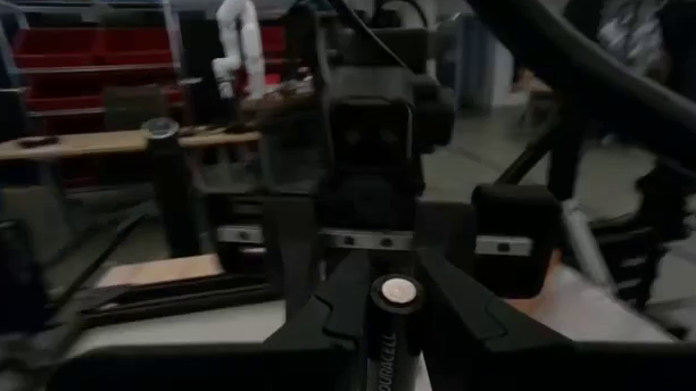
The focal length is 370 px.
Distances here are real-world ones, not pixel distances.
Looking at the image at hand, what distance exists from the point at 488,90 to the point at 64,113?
4.89 m

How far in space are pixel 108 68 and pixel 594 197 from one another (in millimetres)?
4163

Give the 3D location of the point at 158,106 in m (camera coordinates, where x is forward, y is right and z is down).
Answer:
(3.070, -1.562, -0.736)

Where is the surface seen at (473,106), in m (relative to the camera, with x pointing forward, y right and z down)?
(5.464, 1.874, -1.329)

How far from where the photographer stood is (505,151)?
390.8 cm

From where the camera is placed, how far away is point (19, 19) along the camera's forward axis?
3067 mm

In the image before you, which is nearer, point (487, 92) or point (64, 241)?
point (64, 241)

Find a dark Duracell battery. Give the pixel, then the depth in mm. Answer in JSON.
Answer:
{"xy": [390, 335], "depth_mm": 81}

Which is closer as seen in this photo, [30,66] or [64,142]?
[64,142]

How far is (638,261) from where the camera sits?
2.081 feet

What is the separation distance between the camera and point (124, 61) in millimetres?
3202

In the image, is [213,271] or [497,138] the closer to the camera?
[213,271]

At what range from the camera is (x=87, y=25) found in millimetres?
3138

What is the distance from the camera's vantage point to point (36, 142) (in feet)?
8.50

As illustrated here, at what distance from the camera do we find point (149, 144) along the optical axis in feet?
4.73

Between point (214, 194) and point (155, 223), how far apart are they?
3246mm

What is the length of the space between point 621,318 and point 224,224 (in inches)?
20.00

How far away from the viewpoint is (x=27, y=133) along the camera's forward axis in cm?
317.0
